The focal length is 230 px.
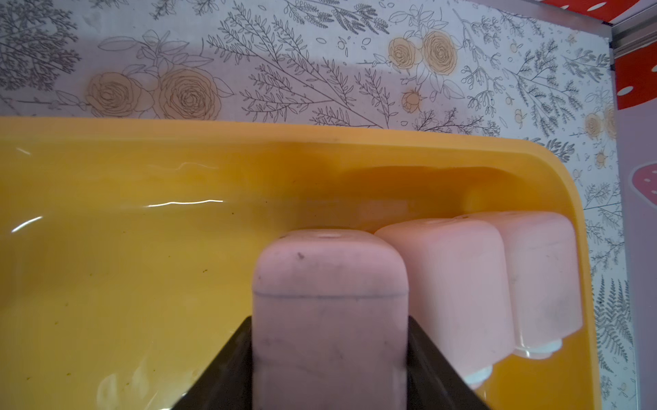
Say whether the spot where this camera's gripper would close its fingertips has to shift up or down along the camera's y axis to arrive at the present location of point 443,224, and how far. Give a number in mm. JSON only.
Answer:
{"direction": "up", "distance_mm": 39}

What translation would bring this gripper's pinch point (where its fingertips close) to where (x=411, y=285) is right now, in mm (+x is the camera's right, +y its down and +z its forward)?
(39, -15, 8)

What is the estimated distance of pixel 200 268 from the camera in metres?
0.15

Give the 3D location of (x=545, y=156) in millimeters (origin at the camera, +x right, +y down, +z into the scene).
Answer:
(135, -25, 140)

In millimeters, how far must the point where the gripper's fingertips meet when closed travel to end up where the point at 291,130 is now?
80

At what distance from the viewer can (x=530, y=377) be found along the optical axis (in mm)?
175

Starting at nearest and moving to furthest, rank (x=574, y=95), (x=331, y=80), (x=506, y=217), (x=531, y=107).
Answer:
(x=506, y=217) < (x=331, y=80) < (x=531, y=107) < (x=574, y=95)

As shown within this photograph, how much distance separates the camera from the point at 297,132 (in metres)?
0.10

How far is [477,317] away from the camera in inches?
4.27

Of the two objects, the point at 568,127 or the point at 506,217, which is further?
the point at 568,127

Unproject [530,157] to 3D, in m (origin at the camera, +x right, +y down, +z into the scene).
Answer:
(0.125, -0.025, 0.140)

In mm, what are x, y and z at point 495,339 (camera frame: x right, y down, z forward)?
(83, 62, 111)

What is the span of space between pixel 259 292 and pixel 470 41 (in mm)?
281

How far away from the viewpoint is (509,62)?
0.775 feet

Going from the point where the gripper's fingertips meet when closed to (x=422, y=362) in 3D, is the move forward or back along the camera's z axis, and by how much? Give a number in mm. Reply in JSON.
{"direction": "back", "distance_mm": 22}

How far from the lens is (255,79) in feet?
0.54

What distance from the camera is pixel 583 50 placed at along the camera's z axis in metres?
0.27

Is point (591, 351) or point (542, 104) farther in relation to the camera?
point (542, 104)

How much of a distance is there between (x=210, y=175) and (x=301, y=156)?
0.05 metres

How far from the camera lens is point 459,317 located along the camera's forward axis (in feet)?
0.35

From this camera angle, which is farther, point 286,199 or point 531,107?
point 531,107

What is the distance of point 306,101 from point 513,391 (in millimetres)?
274

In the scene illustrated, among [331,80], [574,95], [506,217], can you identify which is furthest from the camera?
[574,95]

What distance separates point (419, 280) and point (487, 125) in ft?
0.65

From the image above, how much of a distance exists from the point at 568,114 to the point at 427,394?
0.34 metres

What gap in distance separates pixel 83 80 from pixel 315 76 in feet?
0.48

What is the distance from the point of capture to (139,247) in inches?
5.49
